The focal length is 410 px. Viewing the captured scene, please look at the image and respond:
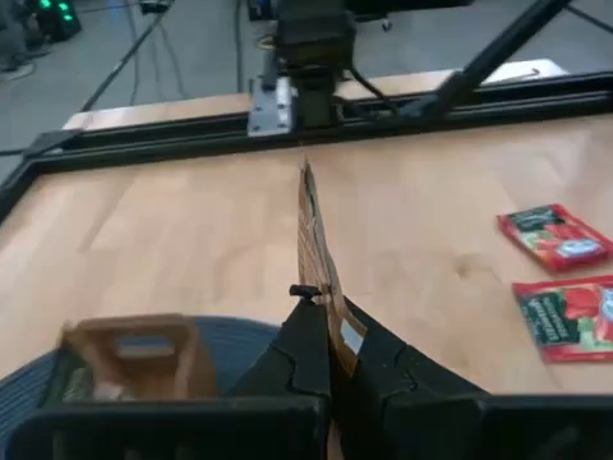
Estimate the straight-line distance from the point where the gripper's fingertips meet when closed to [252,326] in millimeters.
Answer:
209

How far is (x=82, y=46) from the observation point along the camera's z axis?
148.31 inches

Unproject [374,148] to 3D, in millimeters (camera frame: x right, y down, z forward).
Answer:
(77, -93, 483)

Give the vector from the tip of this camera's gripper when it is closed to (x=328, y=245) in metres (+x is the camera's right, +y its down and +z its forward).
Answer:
(0.016, -0.006, 0.261)

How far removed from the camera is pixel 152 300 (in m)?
0.336

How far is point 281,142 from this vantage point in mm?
495

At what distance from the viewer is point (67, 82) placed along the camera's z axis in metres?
3.106

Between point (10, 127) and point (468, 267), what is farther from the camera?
point (10, 127)

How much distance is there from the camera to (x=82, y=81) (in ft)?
10.172

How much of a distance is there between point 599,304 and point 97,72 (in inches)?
146.06

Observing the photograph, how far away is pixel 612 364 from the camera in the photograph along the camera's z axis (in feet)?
0.881

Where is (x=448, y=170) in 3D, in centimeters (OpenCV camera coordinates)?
(14.6, -6.1, 43.9)

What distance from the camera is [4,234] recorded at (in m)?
0.419

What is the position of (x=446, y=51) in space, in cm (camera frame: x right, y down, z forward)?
(92.2, -118.2, 280.6)

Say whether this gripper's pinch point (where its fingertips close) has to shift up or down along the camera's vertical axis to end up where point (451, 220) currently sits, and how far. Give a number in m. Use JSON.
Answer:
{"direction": "up", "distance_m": 0.029}

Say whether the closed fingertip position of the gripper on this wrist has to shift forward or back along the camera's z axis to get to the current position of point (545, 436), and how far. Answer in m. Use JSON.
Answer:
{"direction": "back", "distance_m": 0.074}

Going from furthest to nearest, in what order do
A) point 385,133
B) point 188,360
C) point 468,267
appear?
1. point 385,133
2. point 468,267
3. point 188,360

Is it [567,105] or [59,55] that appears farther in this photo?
[59,55]

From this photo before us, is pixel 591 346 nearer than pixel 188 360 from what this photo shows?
No

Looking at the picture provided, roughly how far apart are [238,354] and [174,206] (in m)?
0.204

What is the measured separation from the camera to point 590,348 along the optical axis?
0.905 ft

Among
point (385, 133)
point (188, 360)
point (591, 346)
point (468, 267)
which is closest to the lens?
point (188, 360)

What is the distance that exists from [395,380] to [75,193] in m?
0.498

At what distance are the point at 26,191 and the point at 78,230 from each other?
129mm

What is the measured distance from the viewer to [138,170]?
0.491 m

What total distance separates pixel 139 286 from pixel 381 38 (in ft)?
10.516

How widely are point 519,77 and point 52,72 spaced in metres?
3.805
